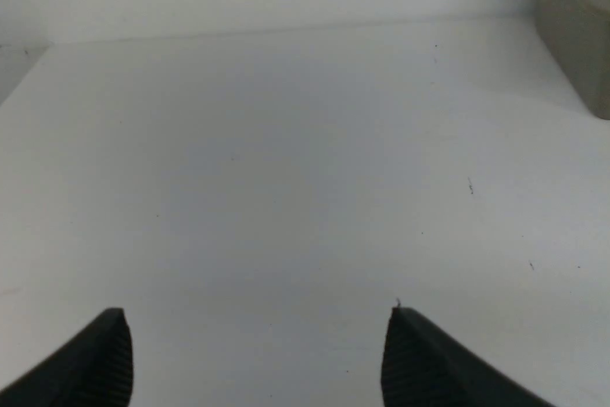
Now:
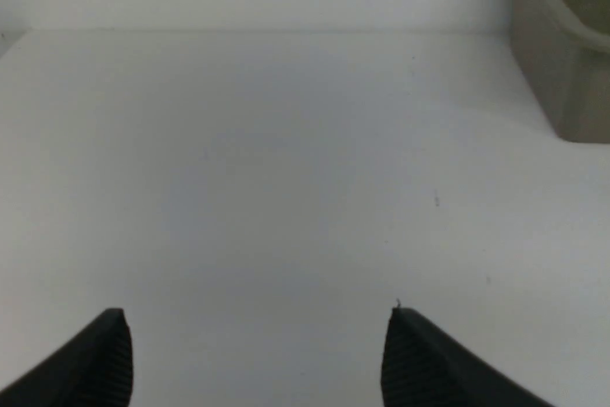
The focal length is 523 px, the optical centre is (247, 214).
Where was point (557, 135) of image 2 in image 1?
[591, 114]
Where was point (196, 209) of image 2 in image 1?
[225, 211]
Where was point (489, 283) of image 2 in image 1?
[529, 270]
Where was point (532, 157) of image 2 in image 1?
[566, 139]
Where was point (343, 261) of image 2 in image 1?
[376, 255]
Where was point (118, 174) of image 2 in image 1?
[146, 181]
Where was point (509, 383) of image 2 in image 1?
on the gripper
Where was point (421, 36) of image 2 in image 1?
[442, 24]
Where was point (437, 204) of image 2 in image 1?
[470, 192]
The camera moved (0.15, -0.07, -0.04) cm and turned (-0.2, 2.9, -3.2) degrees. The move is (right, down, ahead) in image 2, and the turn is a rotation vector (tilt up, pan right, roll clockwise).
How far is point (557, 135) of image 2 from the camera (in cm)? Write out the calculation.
In image 1: (591, 114)
Lens distortion: small
With the camera's turn undone = (591, 114) rotated by (0.2, -2.9, 3.2) degrees = (559, 133)
Parallax in x = 559 − 557 = 2 px, too small to triangulate
Depth by eye ≈ 40.1 cm
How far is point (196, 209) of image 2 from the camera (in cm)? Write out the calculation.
In image 1: (225, 211)
Lens distortion: small
With the camera's turn undone = (225, 211) rotated by (0.2, -2.9, 3.2) degrees = (199, 207)
Parallax in x = 199 − 196 = 3 px, too small to triangulate
Depth by eye ≈ 34.9 cm
